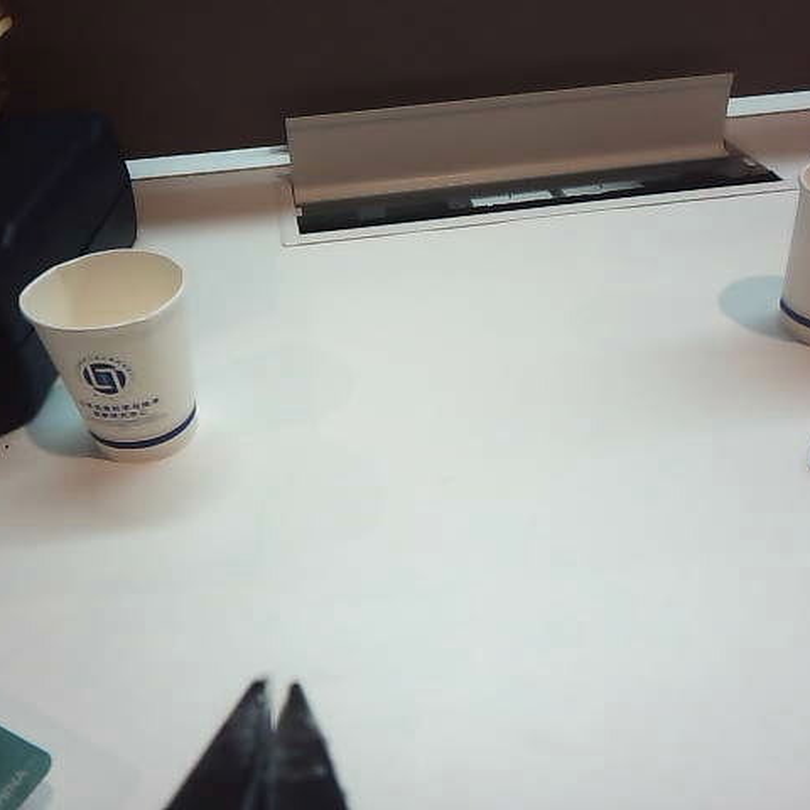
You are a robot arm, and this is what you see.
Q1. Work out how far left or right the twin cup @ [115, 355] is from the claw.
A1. left: 9.4cm

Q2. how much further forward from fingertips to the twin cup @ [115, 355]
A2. approx. 23.7cm

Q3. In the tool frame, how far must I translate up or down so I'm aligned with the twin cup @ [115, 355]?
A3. down: 6.3cm

